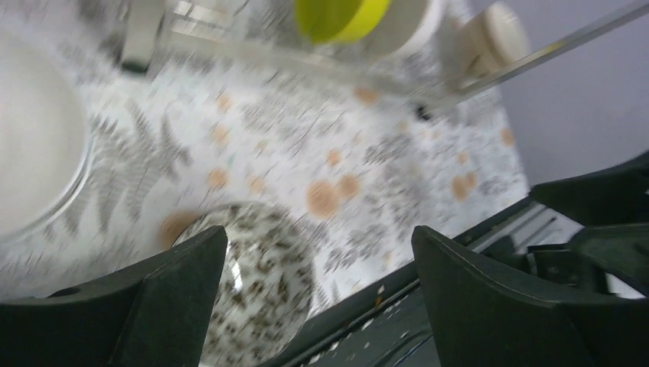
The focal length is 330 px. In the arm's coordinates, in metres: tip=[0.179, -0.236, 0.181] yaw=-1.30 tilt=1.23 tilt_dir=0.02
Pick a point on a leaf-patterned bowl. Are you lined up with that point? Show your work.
Leaf-patterned bowl: at (262, 302)
Where the gripper would land if lowered vertically: (210, 252)
Gap right in the picture ~ 0.042 m
Gap up in the picture ~ -0.042 m
Picture right, in the arm's axes = (cos(yaw), sin(yaw)) = (cos(-1.30), sin(-1.30)) = (0.267, -0.964)
Picture up, in the arm's axes = (-sin(yaw), cos(yaw)) = (0.964, 0.267)
Move = gap right * picture right + gap up * picture up = 0.042 * (0.267, -0.964) + (-0.042) * (0.964, 0.267) = (-0.029, -0.052) m
Target = tip + move = (0.179, -0.236) + (-0.029, -0.052) = (0.150, -0.288) m
Length of the move = sqrt((-0.029)**2 + (-0.052)**2) = 0.060 m
Lined up (within 0.02 m)? 0.060 >= 0.02, so no
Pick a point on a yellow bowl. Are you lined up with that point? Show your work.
Yellow bowl: at (334, 21)
Where the gripper would land if lowered vertically: (210, 252)
Gap right in the picture ~ 0.067 m
Gap up in the picture ~ 0.209 m
Picture right, in the arm's axes = (cos(yaw), sin(yaw)) = (cos(-1.30), sin(-1.30)) = (0.267, -0.964)
Picture up, in the arm's axes = (-sin(yaw), cos(yaw)) = (0.964, 0.267)
Move = gap right * picture right + gap up * picture up = 0.067 * (0.267, -0.964) + 0.209 * (0.964, 0.267) = (0.219, -0.009) m
Target = tip + move = (0.179, -0.236) + (0.219, -0.009) = (0.398, -0.245) m
Length of the move = sqrt(0.219**2 + (-0.009)**2) = 0.219 m
Lined up (within 0.02 m)? 0.219 >= 0.02, so no
